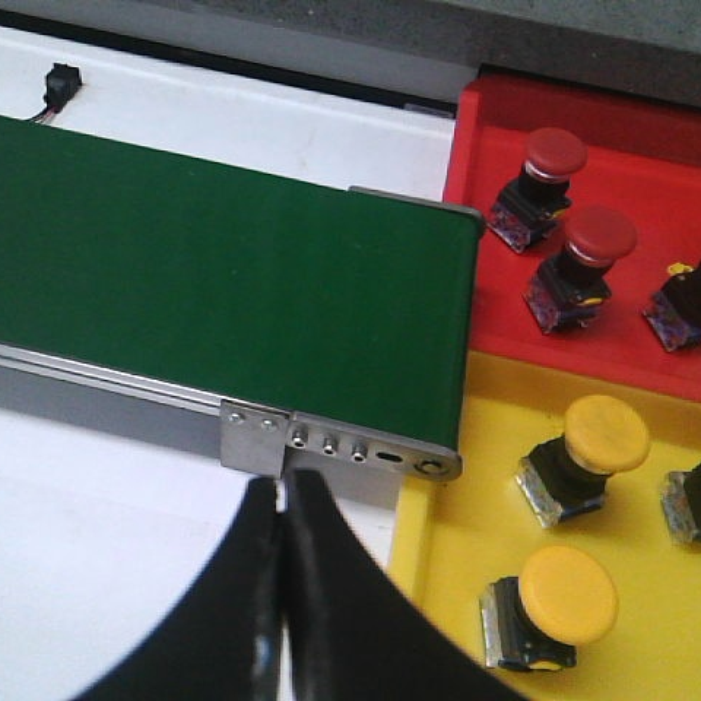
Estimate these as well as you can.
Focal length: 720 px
the red-capped button @ column 555, row 152 real width: 3 cm
deeper of the red tray @ column 672, row 167 and the yellow tray @ column 468, row 532: the red tray
